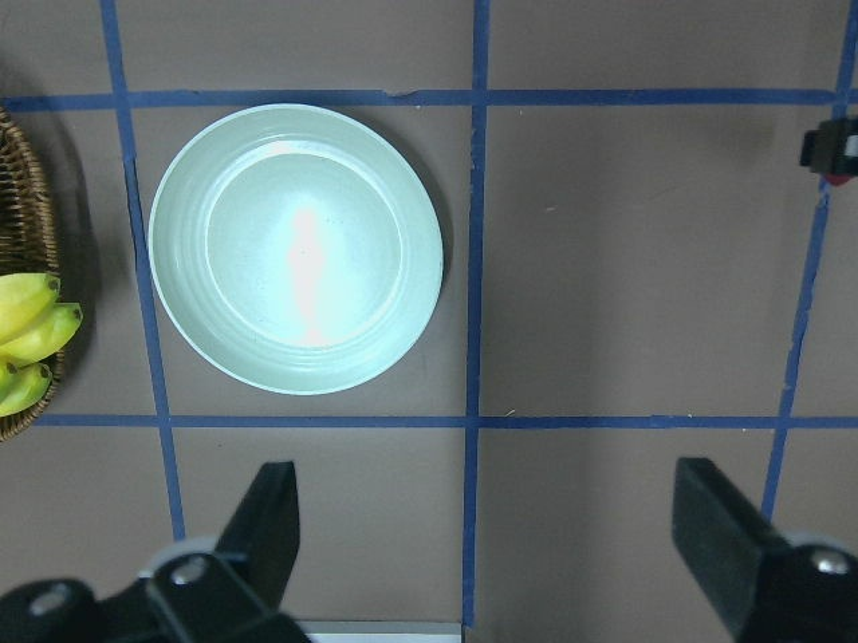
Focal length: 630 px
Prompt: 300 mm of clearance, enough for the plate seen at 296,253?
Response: yes

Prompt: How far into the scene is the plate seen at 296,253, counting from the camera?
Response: In this image, the depth of the plate seen at 296,253 is roughly 441 mm.

